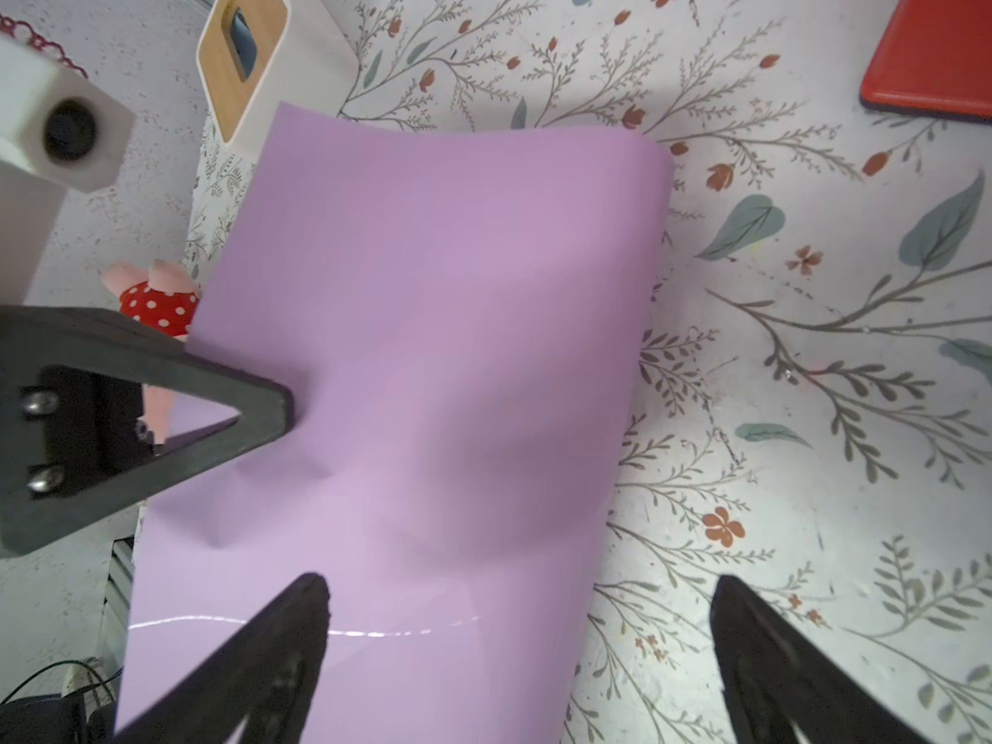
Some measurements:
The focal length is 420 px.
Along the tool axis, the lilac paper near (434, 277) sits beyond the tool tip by 81 millimeters.
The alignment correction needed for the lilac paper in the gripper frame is 31 millimeters left and 48 millimeters up.
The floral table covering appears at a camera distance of 145 millimeters.
